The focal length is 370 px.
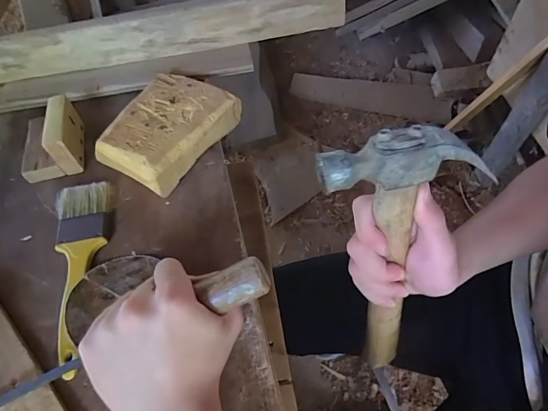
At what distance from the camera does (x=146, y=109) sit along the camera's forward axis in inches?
15.19

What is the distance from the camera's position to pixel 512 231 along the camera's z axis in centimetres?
36.8

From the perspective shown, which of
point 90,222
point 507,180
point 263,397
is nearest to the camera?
point 263,397

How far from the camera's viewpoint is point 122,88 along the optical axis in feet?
1.493

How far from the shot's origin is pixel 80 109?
46.1 centimetres

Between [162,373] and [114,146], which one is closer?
[162,373]

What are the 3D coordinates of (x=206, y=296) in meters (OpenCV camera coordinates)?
(-0.048, 0.064, 0.256)

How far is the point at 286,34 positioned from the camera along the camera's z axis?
486 mm

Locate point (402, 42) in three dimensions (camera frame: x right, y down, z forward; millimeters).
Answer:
(538, -679, 1526)

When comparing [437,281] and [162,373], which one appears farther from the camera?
[437,281]

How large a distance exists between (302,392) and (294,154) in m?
0.779

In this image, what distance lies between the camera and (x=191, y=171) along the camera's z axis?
0.385m

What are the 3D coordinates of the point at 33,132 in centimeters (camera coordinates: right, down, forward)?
(-26.8, -8.2, 40.7)

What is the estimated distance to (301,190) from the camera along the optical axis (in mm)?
1241

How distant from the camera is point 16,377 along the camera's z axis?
0.919 feet

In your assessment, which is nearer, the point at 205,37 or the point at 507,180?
the point at 205,37

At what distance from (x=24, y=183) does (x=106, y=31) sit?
207mm

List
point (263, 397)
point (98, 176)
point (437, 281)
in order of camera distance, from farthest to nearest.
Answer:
point (98, 176) > point (437, 281) > point (263, 397)

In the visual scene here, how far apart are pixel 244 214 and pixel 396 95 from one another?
1.157m

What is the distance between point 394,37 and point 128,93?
136.0 centimetres

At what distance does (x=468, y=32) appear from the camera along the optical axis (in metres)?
1.413

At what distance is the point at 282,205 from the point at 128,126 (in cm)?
88.5

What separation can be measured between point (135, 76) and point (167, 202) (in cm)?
19.6
